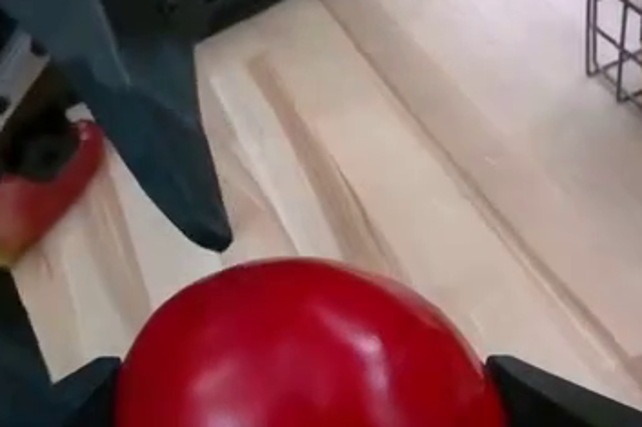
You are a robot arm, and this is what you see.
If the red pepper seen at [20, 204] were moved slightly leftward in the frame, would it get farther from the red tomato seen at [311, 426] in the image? yes
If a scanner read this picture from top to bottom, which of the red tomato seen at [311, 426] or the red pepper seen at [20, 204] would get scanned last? the red tomato
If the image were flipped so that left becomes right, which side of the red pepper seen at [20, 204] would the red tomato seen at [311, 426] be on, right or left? left
